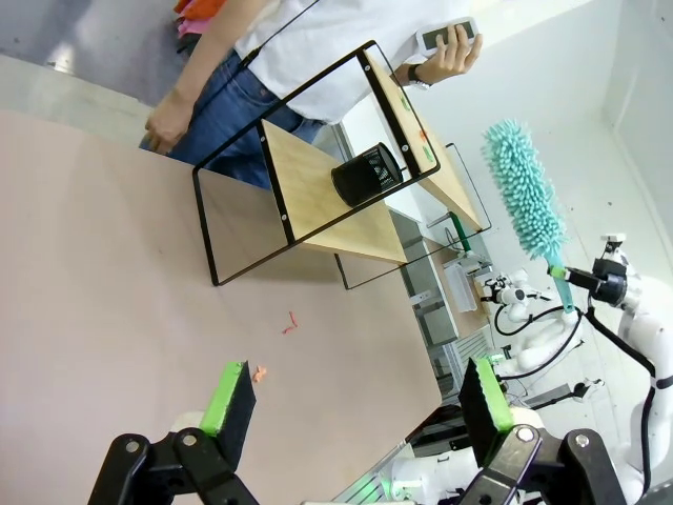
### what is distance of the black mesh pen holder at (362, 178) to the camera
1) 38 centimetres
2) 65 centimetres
2) 65 centimetres

